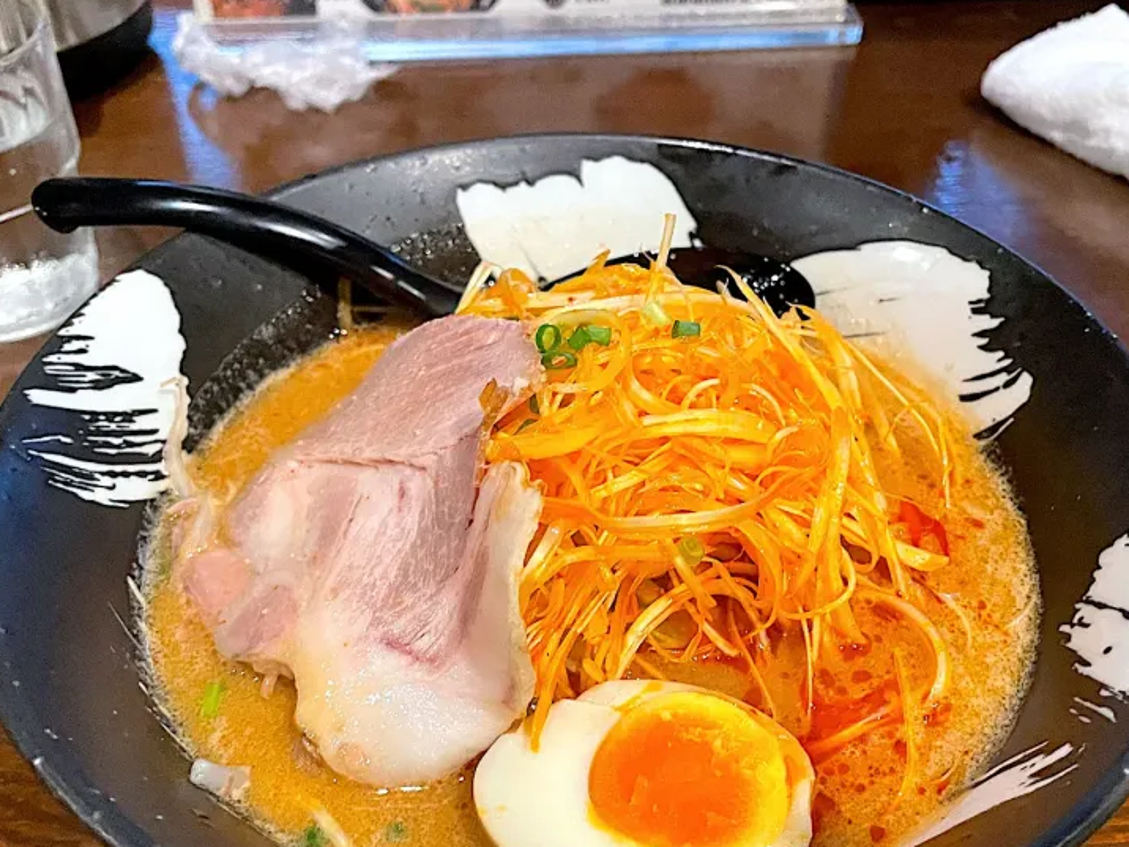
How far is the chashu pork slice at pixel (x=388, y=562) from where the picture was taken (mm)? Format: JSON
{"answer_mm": 285}
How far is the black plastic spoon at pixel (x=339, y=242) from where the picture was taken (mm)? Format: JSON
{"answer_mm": 336}
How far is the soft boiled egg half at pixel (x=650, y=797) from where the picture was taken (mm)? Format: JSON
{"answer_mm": 254}
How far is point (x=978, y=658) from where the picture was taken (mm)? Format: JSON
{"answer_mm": 286}
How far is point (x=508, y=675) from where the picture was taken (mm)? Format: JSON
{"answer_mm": 265}
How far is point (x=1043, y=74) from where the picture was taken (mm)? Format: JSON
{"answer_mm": 462}
